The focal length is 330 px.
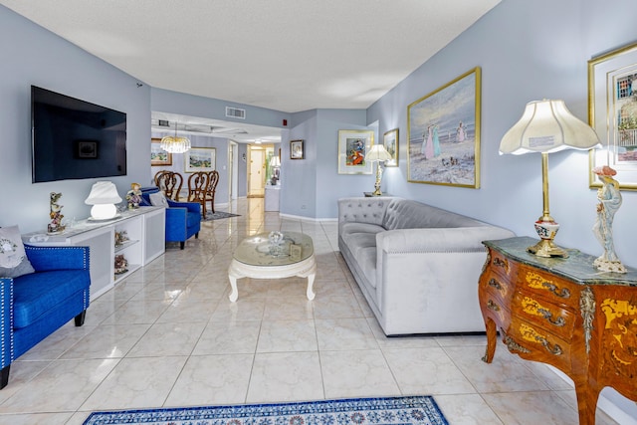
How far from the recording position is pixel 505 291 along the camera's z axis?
185cm

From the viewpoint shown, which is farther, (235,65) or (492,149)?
(235,65)

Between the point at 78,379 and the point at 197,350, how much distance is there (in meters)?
0.67

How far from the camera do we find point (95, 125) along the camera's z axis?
385 cm

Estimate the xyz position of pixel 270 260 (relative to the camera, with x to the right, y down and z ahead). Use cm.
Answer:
(-45, 44, 305)

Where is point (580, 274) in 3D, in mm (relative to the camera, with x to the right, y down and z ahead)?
(1159, 273, 1456)

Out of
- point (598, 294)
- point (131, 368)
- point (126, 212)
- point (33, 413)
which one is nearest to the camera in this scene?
point (598, 294)

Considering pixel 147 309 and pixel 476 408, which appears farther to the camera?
pixel 147 309

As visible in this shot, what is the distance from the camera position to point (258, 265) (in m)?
2.92

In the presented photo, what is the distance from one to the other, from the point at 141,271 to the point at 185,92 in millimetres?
3617

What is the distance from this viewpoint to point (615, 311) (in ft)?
4.55

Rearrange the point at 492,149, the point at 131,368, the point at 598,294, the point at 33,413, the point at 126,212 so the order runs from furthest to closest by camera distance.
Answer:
the point at 126,212 > the point at 492,149 > the point at 131,368 > the point at 33,413 > the point at 598,294

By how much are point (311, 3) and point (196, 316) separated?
2.81 meters

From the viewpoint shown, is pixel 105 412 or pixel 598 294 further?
pixel 105 412

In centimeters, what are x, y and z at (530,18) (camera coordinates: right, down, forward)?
(152, -139, 237)

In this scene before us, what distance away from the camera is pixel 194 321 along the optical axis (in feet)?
8.81

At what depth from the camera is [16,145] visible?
3.01 m

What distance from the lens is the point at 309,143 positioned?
7.95 m

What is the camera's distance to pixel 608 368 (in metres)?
1.39

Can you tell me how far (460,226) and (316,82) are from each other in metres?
3.57

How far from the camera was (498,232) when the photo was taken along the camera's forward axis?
2.40m

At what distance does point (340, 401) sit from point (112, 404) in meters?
1.19

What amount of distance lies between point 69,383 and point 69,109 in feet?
8.99
